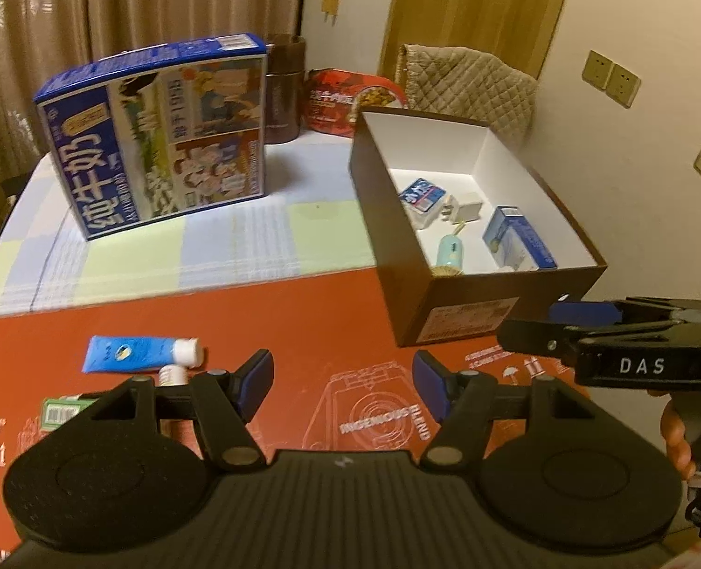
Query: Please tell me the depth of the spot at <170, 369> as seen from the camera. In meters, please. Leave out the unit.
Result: 0.283
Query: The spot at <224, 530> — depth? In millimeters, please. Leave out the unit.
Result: 41
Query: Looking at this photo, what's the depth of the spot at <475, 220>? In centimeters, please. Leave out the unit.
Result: 52.4
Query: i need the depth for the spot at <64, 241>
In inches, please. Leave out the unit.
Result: 14.8
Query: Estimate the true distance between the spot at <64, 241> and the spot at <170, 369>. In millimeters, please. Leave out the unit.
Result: 301
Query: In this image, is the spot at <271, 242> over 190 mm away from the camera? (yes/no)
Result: Yes
